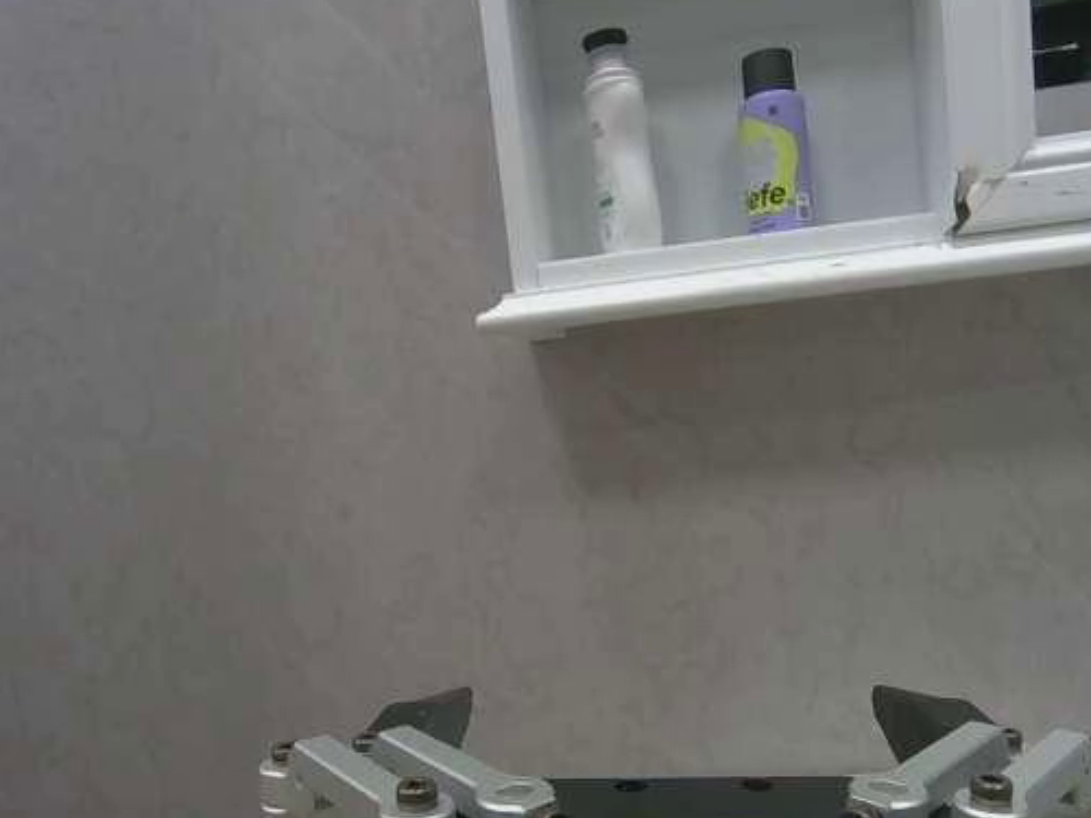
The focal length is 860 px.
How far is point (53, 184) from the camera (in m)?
0.707
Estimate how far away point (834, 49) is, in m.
0.605
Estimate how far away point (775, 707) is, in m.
0.680
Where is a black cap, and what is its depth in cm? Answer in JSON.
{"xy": [769, 70], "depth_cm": 55.1}
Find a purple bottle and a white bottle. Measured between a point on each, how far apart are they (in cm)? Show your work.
Purple bottle: pixel (780, 199), depth ≈ 55.5 cm
White bottle: pixel (629, 199), depth ≈ 56.6 cm
Gap in the image plane ≈ 9.8 cm
Depth gap = 56.6 - 55.5 = 1.1 cm
Distance = √(gap in the image plane² + depth gap²) = √(9.8² + 1.1²) = 9.9 cm
